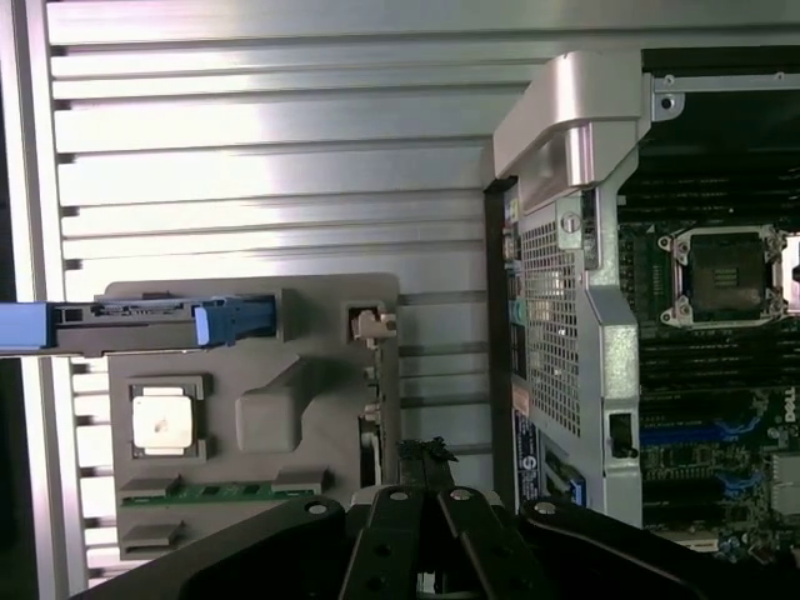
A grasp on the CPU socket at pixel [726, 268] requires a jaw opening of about 8.2 centimetres.
